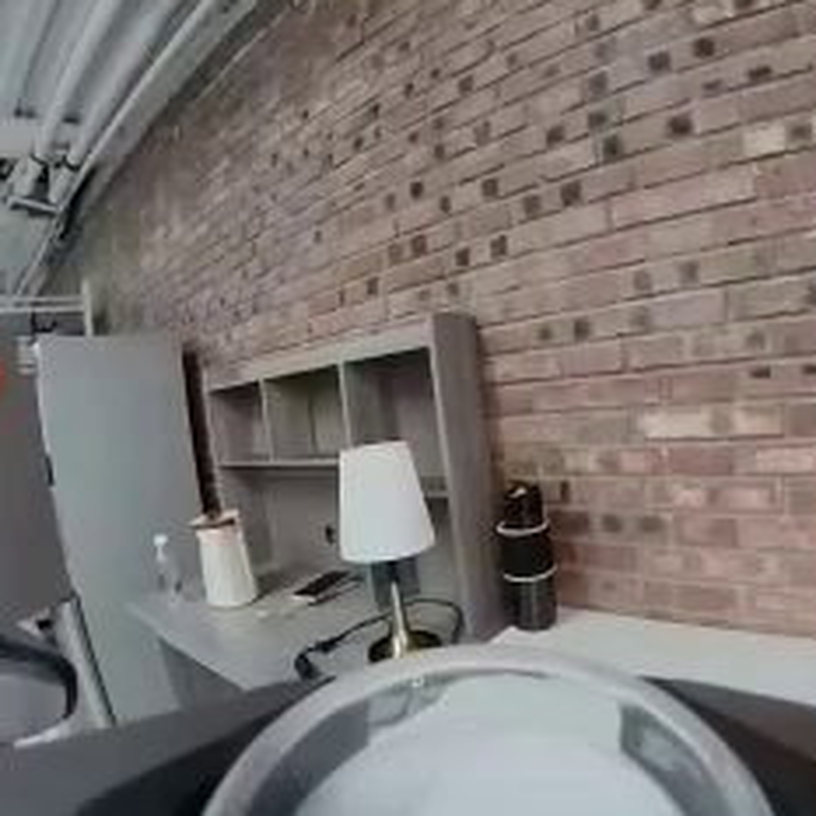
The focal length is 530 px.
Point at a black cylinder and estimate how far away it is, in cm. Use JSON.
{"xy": [527, 544], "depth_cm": 88.5}
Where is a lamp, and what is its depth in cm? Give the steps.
Location: (379, 488)
Endpoints: (341, 552), (428, 547)
Size in the image = sqrt((428 - 341)^2 + (552 - 547)^2) = 87 px
Physical size: about 14.0 cm
Depth = focal length * physical size / size in the image = 530 * 14.0 / 87 = 85.3 cm
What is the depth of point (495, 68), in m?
0.924
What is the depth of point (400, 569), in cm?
116.4
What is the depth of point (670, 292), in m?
0.799
